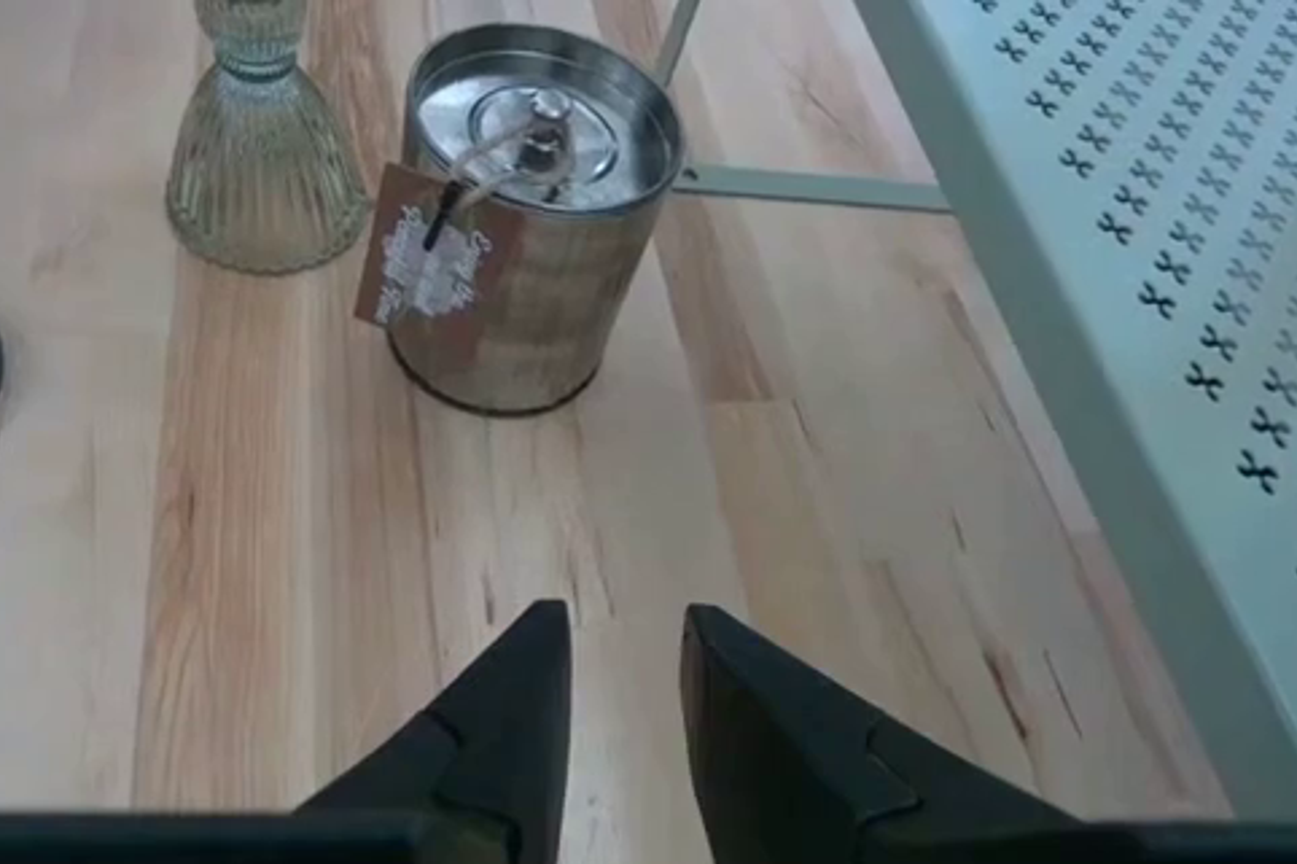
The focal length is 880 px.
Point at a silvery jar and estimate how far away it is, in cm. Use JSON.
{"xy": [520, 219], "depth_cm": 21.4}
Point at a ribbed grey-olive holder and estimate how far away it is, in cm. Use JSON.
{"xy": [265, 149], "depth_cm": 27.9}
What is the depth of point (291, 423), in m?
0.272
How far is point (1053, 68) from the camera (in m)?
0.171
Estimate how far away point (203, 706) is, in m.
0.225
